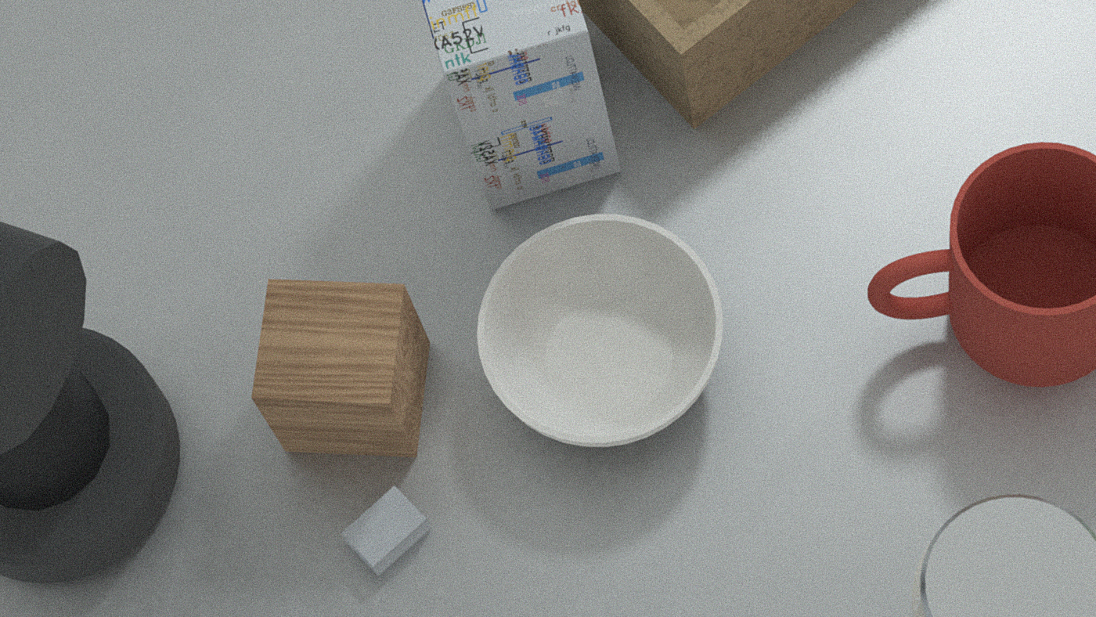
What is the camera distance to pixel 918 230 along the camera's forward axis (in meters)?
1.259

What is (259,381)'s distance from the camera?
3.923 ft

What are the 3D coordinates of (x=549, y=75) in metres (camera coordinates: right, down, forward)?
(0.001, -0.100, 1.188)

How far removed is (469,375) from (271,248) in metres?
0.117

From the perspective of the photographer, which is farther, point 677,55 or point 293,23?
point 293,23

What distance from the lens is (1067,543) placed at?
1041 millimetres

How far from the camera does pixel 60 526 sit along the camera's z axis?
3.997ft

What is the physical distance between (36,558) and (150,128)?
231mm

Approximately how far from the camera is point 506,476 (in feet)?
4.063

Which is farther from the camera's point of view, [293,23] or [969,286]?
[293,23]

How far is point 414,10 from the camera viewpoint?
133.6 cm

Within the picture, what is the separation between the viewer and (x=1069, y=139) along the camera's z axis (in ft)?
4.156

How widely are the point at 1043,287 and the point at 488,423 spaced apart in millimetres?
257

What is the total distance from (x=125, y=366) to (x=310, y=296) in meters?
0.099

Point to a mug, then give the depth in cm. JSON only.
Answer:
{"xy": [1020, 259], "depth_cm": 124.3}

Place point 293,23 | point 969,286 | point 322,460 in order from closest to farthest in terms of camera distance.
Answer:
point 969,286 → point 322,460 → point 293,23

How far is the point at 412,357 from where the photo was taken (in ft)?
4.035

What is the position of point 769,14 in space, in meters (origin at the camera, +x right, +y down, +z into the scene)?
(0.101, -0.134, 1.254)
